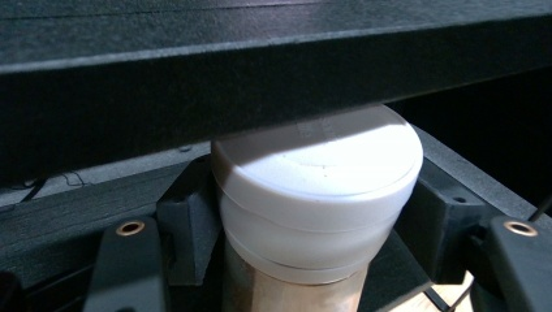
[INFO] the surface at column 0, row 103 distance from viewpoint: 1.7 inches
